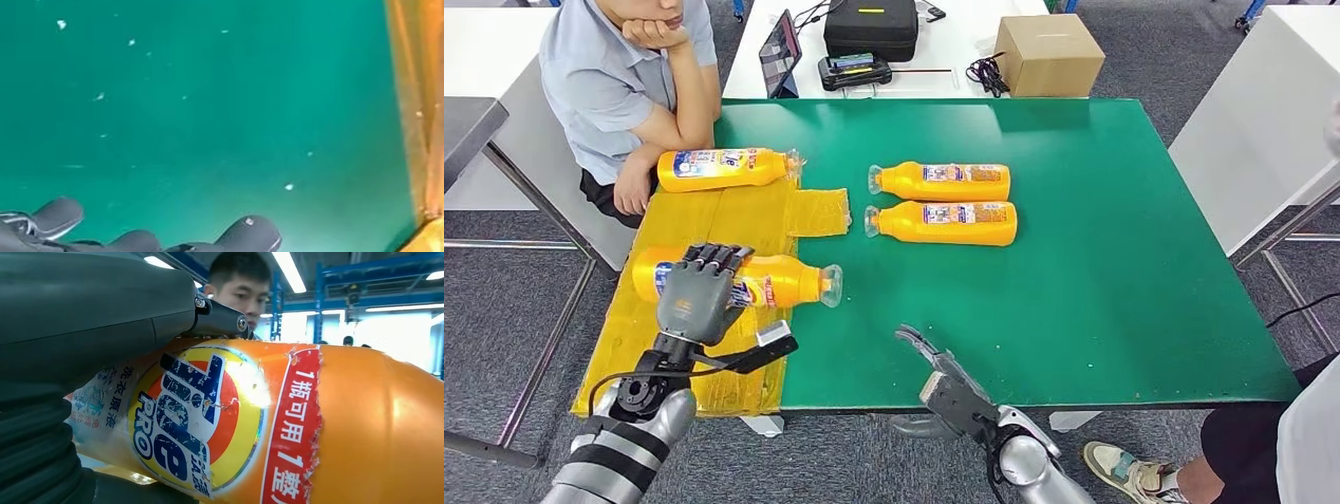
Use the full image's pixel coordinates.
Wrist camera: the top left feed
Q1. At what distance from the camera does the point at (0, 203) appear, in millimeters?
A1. 198 mm

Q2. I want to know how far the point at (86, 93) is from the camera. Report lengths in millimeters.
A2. 207 mm

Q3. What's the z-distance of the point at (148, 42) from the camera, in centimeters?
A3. 21.9 cm

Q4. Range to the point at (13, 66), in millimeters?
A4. 183 mm

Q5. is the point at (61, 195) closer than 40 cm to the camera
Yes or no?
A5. yes

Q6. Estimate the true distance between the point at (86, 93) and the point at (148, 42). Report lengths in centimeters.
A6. 3.5 cm

